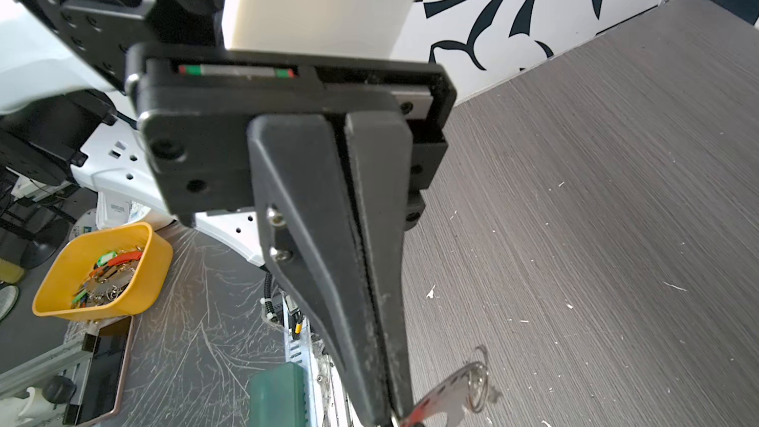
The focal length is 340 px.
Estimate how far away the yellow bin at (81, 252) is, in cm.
66.9
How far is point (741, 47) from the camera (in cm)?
52.6
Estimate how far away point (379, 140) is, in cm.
10.0
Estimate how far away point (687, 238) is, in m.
0.421
